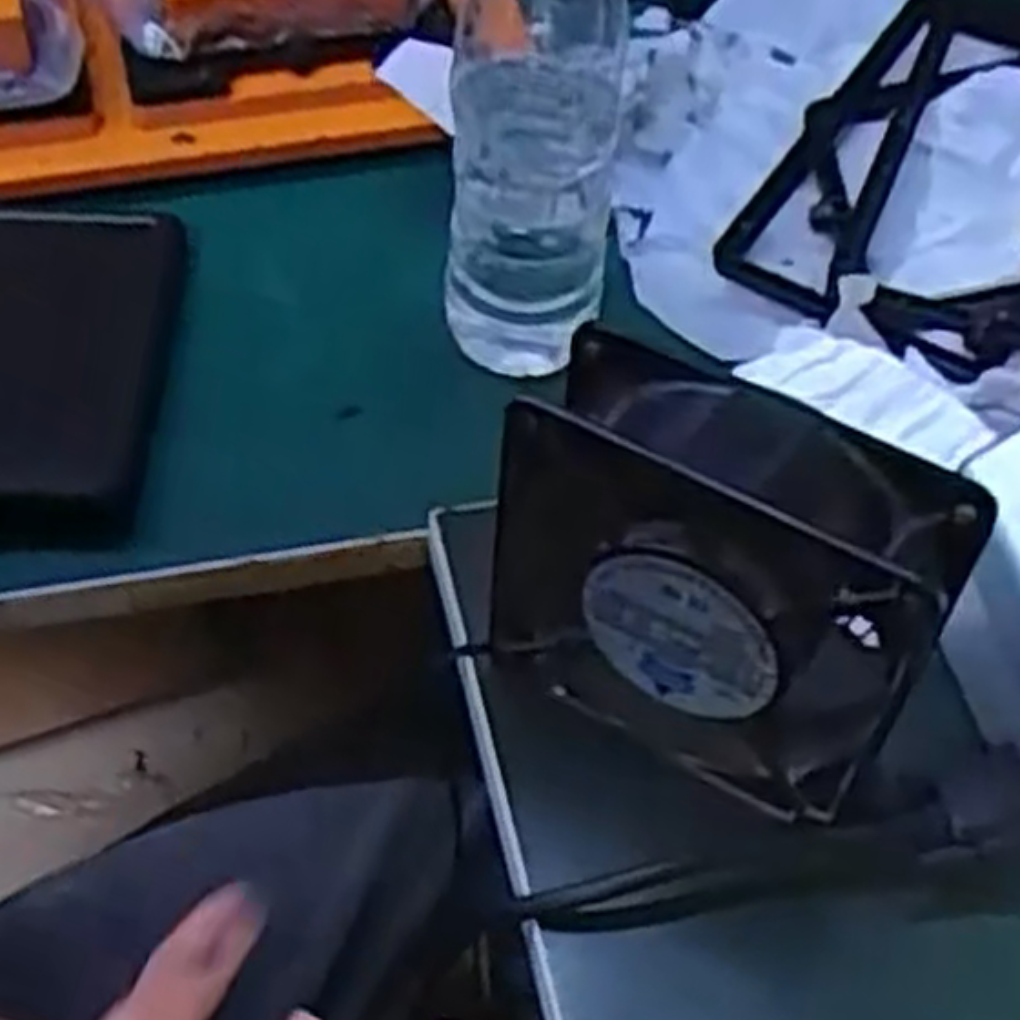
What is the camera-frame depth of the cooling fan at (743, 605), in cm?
39.5
